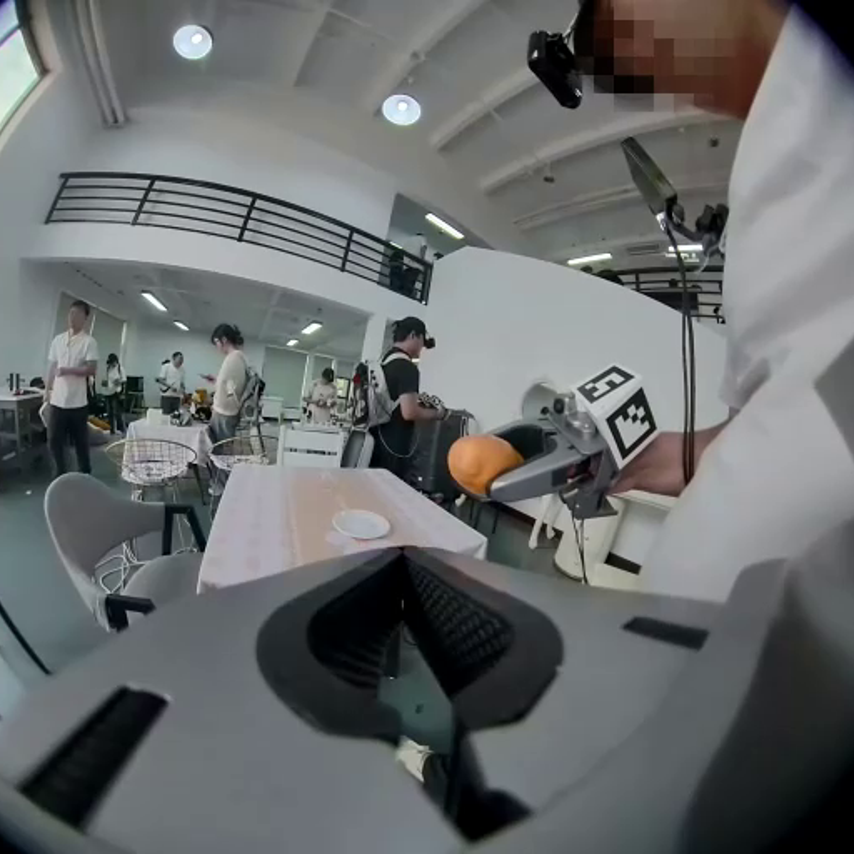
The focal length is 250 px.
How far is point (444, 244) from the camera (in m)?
5.267
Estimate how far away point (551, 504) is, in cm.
223.9
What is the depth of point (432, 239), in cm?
509.7
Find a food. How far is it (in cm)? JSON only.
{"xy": [479, 464], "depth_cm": 23.1}
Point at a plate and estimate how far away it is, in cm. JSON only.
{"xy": [362, 524], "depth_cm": 65.0}
